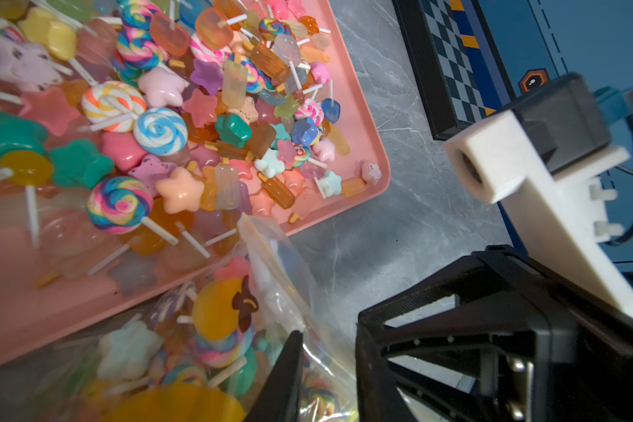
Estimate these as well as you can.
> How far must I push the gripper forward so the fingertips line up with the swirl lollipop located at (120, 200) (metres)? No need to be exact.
around 0.04 metres
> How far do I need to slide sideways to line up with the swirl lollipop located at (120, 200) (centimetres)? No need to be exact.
left: 10 centimetres
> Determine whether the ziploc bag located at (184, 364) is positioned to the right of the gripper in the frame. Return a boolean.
false
